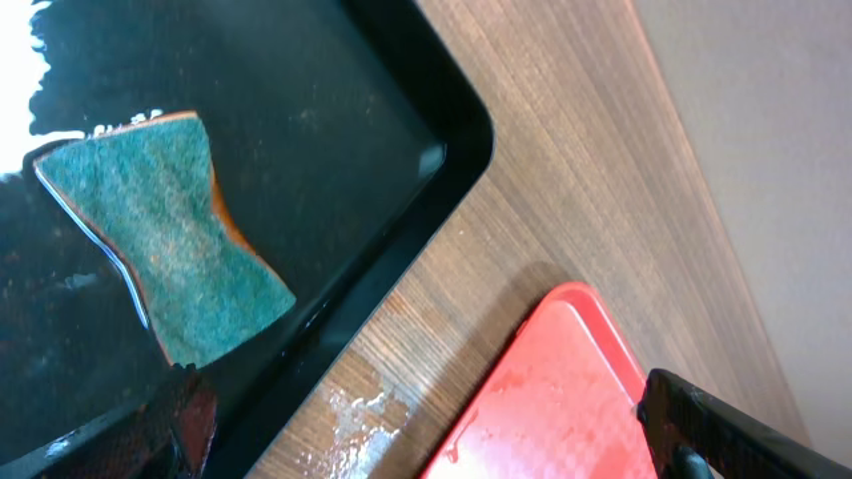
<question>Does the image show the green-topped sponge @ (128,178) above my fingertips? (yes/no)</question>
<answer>yes</answer>
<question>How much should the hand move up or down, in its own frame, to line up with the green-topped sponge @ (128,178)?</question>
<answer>2.7 centimeters up</answer>
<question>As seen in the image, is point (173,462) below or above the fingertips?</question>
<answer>below</answer>
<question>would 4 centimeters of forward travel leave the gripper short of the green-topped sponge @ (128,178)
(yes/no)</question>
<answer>yes</answer>
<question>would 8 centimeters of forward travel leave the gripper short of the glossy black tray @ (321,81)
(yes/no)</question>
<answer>yes</answer>
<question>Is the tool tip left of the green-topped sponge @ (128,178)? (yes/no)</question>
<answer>no</answer>
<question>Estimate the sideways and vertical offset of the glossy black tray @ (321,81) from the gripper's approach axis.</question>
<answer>5.2 centimeters to the left, then 4.9 centimeters up</answer>
